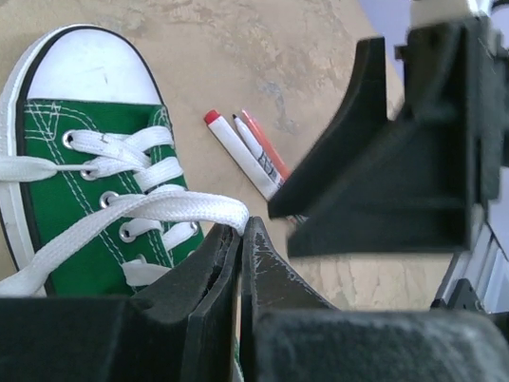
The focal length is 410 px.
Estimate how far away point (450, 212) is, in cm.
17.7
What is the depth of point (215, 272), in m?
0.091
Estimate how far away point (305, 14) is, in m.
0.502
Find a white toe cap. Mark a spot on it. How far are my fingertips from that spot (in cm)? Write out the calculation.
Where the fingertips would meet: at (242, 227), depth ≈ 14.8 cm
White toe cap: at (90, 70), depth ≈ 20.7 cm
Ahead = object depth − fingertip depth = 20.7 − 14.8 = 5.9 cm
Right of the fingertips ≈ -8.0 cm
Down from the fingertips ≈ -6.9 cm
Straight-line distance = √(ahead² + right² + down²) = √(5.9² + (-8.0)² + (-6.9)²) = 12.1 cm
